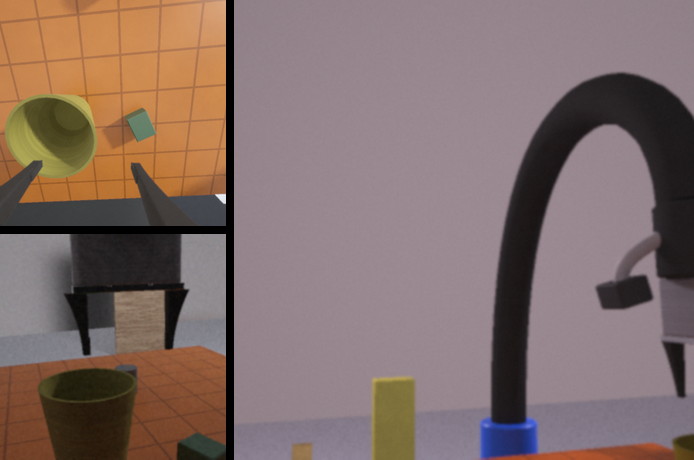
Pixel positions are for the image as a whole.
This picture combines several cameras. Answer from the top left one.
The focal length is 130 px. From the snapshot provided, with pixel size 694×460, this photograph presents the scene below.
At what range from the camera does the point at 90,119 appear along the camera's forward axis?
0.115 metres

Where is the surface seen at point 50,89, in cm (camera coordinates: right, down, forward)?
(-9.7, -3.7, 19.2)

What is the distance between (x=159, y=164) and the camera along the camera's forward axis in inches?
9.60

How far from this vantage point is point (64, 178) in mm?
238

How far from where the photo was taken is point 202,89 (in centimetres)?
21.3

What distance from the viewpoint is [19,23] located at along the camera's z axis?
16.5 cm

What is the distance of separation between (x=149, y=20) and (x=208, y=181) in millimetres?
293

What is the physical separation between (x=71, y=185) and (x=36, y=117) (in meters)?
0.163

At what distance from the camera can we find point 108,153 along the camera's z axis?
230 millimetres

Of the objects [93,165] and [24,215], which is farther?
[24,215]

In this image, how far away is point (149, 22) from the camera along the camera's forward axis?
18.1 centimetres

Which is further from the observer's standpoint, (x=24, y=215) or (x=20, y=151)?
(x=24, y=215)

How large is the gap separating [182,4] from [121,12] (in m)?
0.079

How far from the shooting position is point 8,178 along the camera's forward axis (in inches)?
8.97

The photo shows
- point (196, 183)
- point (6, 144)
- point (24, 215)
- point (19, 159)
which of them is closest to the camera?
point (19, 159)

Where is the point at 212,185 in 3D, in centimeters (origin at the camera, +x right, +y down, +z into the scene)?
(18.3, 13.5, 26.5)

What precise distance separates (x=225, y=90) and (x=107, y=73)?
179 millimetres
